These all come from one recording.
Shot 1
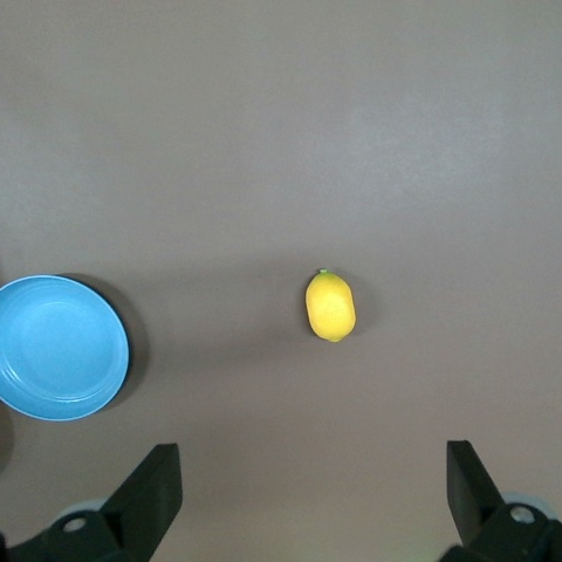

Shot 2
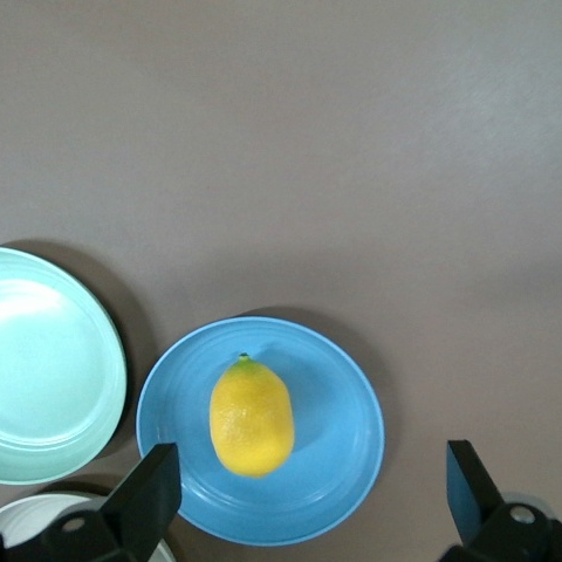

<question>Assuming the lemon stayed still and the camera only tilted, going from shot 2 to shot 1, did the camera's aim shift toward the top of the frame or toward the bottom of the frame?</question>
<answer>toward the bottom of the frame</answer>
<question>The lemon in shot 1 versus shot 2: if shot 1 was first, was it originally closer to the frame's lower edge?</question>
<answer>no</answer>
